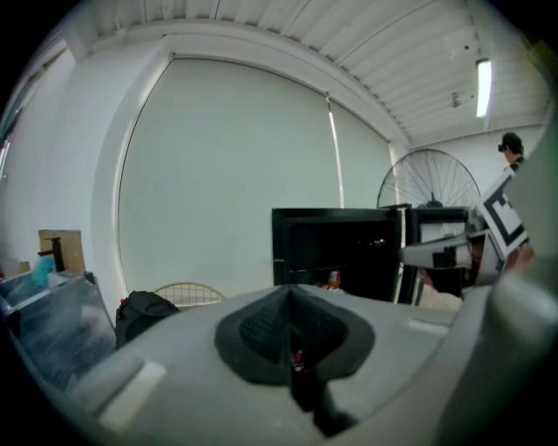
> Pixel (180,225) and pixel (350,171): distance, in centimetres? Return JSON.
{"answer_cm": 161.3}
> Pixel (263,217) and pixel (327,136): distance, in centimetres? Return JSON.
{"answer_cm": 106.8}
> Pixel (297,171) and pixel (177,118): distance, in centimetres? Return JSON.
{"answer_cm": 96.9}
